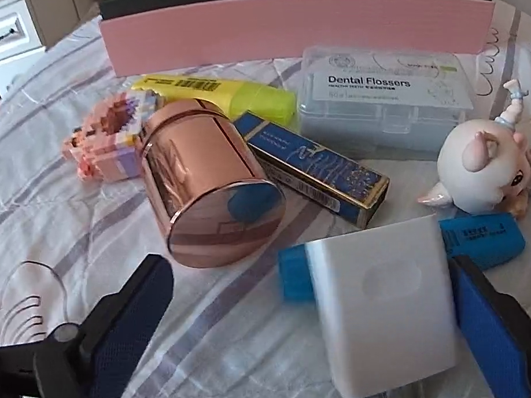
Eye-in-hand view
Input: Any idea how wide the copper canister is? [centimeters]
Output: 4.0 cm
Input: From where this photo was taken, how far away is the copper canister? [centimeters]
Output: 11.3 cm
